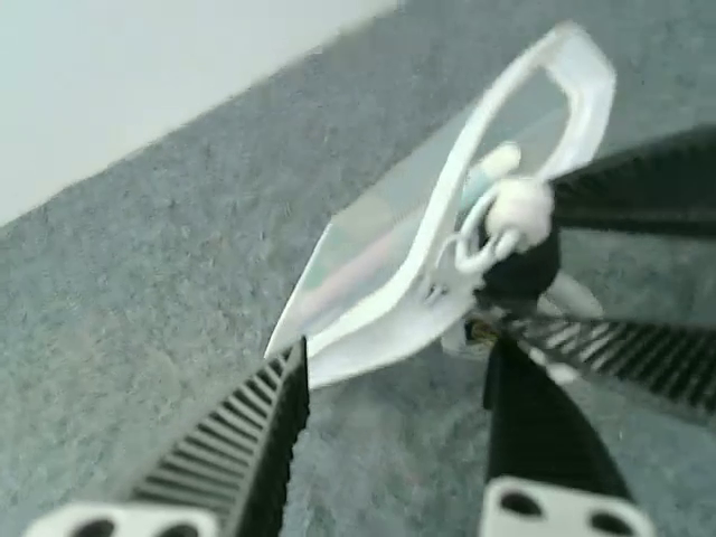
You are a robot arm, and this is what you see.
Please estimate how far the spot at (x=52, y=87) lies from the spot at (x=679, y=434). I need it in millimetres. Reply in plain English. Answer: It's about 483 millimeters.
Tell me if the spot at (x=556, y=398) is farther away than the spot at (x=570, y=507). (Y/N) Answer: Y
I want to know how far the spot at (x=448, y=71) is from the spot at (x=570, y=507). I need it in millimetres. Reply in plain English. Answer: The distance is about 370 millimeters.
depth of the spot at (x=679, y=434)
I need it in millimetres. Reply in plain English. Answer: 237 millimeters or so.
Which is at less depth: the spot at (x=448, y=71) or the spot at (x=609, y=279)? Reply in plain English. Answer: It looks like the spot at (x=609, y=279) is nearer.
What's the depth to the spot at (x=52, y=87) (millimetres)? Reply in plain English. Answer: The spot at (x=52, y=87) sits about 404 millimeters away.
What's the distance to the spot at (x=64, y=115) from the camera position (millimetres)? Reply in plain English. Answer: About 422 millimeters from the camera.
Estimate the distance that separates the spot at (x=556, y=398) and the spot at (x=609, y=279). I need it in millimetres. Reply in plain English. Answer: I get 209 millimeters.
